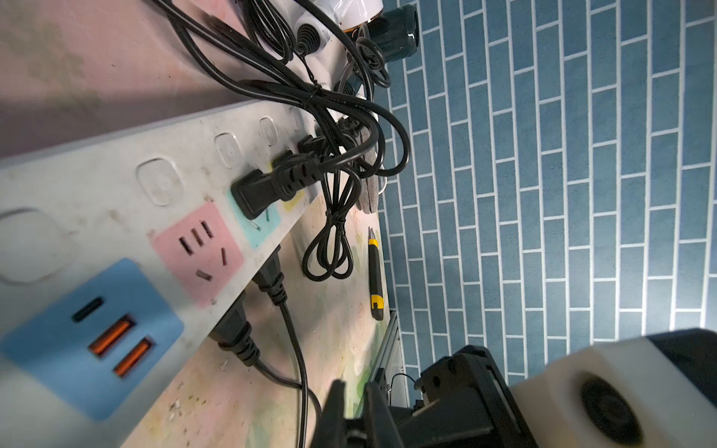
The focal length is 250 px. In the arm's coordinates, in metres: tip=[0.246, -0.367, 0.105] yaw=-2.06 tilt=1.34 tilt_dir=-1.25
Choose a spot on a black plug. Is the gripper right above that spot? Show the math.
Black plug: pixel (230, 333)
Going straight down, the gripper lands at: (178, 370)
Error right in the picture ≈ 0.011 m
Error up in the picture ≈ 0.016 m
Picture right, in the arm's axes = (cos(yaw), sin(yaw)) = (cos(-2.06), sin(-2.06)) = (-0.470, -0.883)
Picture up, in the arm's axes = (-sin(yaw), cos(yaw)) = (0.883, -0.470)
Move = error right * picture right + error up * picture up = 0.011 * (-0.470, -0.883) + 0.016 * (0.883, -0.470) = (0.009, -0.017) m
New position = tip + move = (0.246, -0.367) + (0.009, -0.017) = (0.255, -0.384) m
Length of the move = sqrt(0.009^2 + (-0.017)^2) = 0.019 m
Lined up (within 0.02 m)? 0.019 < 0.02, so yes
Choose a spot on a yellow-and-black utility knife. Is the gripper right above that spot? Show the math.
Yellow-and-black utility knife: pixel (374, 257)
Going straight down, the gripper lands at: (178, 370)
Error right in the picture ≈ 0.338 m
Error up in the picture ≈ 0.130 m
Picture right, in the arm's axes = (cos(yaw), sin(yaw)) = (cos(-2.06), sin(-2.06)) = (-0.470, -0.883)
Picture up, in the arm's axes = (-sin(yaw), cos(yaw)) = (0.883, -0.470)
Move = error right * picture right + error up * picture up = 0.338 * (-0.470, -0.883) + 0.130 * (0.883, -0.470) = (-0.044, -0.360) m
New position = tip + move = (0.246, -0.367) + (-0.044, -0.360) = (0.202, -0.727) m
Length of the move = sqrt((-0.044)^2 + (-0.360)^2) = 0.363 m
Lined up (within 0.02 m)? 0.363 >= 0.02, so no
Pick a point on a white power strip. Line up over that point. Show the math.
White power strip: pixel (133, 251)
Going straight down, the gripper lands at: (178, 370)
Error right in the picture ≈ -0.048 m
Error up in the picture ≈ 0.042 m
Picture right, in the arm's axes = (cos(yaw), sin(yaw)) = (cos(-2.06), sin(-2.06)) = (-0.470, -0.883)
Picture up, in the arm's axes = (-sin(yaw), cos(yaw)) = (0.883, -0.470)
Move = error right * picture right + error up * picture up = -0.048 * (-0.470, -0.883) + 0.042 * (0.883, -0.470) = (0.060, 0.023) m
New position = tip + move = (0.246, -0.367) + (0.060, 0.023) = (0.306, -0.344) m
Length of the move = sqrt(0.060^2 + 0.023^2) = 0.064 m
Lined up before the move (within 0.02 m)? 0.064 >= 0.02, so no
